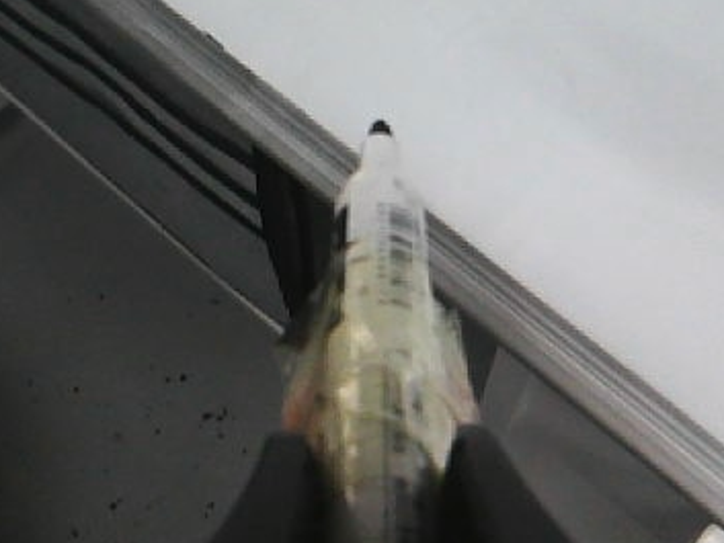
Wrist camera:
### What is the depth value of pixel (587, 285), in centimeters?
That's 29.0 cm.

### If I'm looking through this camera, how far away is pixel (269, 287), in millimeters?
Its depth is about 636 mm.

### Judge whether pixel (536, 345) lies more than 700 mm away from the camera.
no

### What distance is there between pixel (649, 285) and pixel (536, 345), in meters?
0.041 m

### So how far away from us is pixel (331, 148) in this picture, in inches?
About 12.7 in.

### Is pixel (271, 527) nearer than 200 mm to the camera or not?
yes

